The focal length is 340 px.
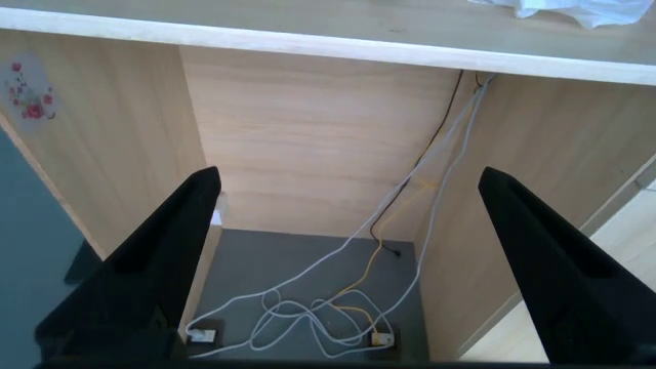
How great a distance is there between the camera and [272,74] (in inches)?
33.61

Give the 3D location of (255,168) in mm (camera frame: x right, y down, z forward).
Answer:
(-235, -84, 1092)

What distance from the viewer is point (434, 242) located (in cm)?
111.6

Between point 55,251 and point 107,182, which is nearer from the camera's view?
point 107,182

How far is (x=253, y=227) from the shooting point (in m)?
1.31

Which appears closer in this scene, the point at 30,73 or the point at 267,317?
the point at 30,73

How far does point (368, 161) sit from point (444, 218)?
0.938ft

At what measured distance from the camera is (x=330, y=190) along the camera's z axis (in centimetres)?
115.1

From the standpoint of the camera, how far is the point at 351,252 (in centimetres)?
129.0

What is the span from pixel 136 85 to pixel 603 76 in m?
0.70

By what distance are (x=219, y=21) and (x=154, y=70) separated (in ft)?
1.80

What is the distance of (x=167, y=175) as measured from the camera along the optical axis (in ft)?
2.64

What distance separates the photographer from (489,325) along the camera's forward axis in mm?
774

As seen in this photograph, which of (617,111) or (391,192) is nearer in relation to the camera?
(617,111)

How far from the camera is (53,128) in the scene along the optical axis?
1.380 feet

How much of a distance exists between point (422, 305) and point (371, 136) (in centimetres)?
61.1

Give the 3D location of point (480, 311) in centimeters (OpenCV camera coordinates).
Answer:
(34.8, 26.9, 81.2)

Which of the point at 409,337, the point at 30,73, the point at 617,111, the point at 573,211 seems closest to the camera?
the point at 30,73

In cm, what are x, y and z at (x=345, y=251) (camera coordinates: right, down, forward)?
(5.8, 21.0, 129.2)

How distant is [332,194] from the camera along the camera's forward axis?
1169mm

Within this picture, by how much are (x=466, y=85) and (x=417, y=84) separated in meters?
0.12

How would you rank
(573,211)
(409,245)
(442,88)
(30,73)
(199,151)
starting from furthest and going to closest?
(409,245) → (199,151) → (442,88) → (573,211) → (30,73)

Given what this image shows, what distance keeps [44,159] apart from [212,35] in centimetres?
30.3
